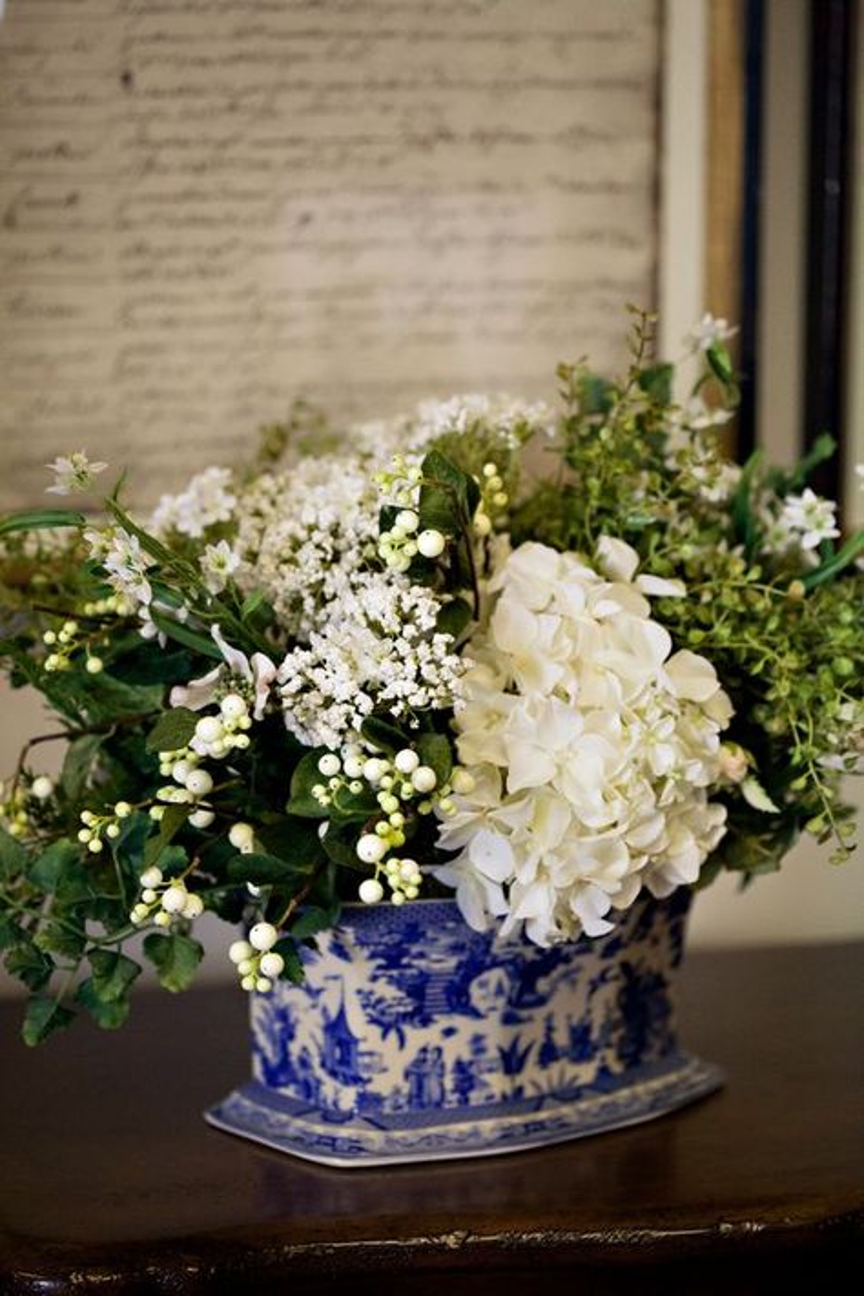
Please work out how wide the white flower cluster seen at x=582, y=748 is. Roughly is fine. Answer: 12 cm
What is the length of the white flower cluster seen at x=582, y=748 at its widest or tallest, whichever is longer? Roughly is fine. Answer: 18 cm
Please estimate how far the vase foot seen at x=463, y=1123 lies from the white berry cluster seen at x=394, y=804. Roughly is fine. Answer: 21 cm
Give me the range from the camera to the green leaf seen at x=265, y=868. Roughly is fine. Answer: 94 cm
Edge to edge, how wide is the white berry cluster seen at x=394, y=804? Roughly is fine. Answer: 6 cm
